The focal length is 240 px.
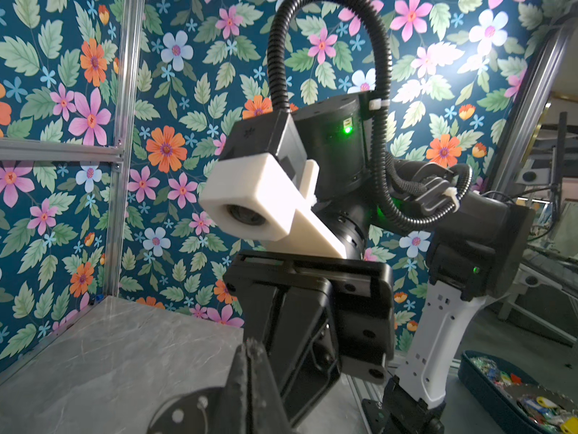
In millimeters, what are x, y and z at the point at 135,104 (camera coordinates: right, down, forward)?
(-429, -293, 623)

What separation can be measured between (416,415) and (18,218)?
78.6 cm

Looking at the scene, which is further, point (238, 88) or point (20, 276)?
point (238, 88)

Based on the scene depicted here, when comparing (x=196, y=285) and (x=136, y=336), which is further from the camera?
(x=196, y=285)

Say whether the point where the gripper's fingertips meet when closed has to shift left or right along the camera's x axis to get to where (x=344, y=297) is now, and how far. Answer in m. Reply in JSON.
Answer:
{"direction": "right", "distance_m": 0.047}

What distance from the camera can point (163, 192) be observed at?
26.52 inches

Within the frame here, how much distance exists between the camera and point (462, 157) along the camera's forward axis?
733 millimetres

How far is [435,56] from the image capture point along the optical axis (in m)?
0.675

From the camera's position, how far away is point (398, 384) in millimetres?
477

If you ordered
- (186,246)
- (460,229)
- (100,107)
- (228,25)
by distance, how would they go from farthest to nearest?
1. (186,246)
2. (228,25)
3. (100,107)
4. (460,229)

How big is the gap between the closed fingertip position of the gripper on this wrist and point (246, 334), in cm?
4.5

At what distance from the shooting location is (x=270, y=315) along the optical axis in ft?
0.447

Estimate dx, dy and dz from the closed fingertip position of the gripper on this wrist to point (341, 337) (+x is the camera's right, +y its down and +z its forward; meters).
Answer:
(0.046, 0.017, 0.062)

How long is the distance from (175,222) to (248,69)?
45.3cm

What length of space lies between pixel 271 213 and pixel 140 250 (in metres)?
0.759

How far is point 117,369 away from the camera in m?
0.458

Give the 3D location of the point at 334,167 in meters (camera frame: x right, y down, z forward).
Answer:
(0.031, -0.034, 0.185)

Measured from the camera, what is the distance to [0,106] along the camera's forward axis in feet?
1.050

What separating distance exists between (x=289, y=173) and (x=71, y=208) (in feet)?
2.107

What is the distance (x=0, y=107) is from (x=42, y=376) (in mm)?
454

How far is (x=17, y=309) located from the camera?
1.325ft

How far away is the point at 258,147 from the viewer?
0.328ft

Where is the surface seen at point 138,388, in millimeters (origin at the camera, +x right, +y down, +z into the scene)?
(-299, 320, 438)

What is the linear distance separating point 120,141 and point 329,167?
26.47 inches

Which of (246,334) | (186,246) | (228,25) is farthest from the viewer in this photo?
(186,246)

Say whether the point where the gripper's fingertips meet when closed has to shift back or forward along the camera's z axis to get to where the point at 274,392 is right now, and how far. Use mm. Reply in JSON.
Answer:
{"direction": "back", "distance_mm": 23}

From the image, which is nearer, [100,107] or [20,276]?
[20,276]
